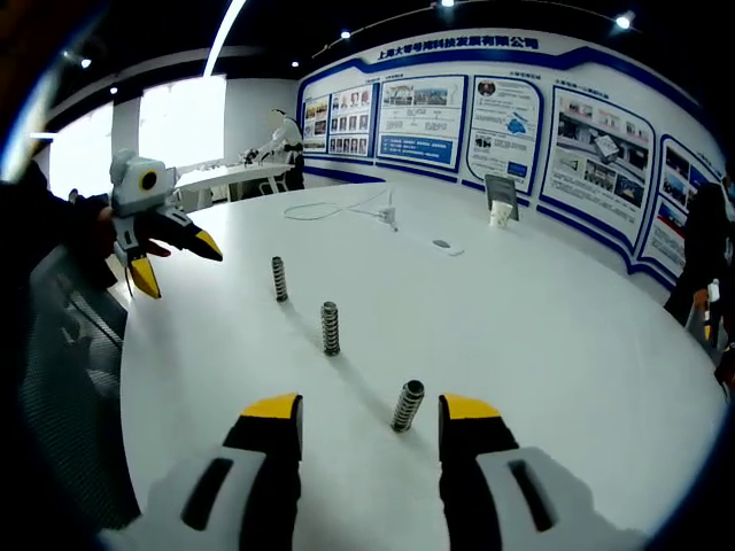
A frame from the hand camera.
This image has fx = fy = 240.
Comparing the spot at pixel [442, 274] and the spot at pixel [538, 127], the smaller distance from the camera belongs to the spot at pixel [442, 274].
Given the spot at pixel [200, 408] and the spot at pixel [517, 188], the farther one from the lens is the spot at pixel [517, 188].
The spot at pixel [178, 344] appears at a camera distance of 0.205 m.
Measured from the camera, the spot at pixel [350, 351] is 0.236 m away.
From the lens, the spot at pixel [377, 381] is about 0.207 m away.
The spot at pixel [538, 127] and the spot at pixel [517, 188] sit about 0.597 m from each other.
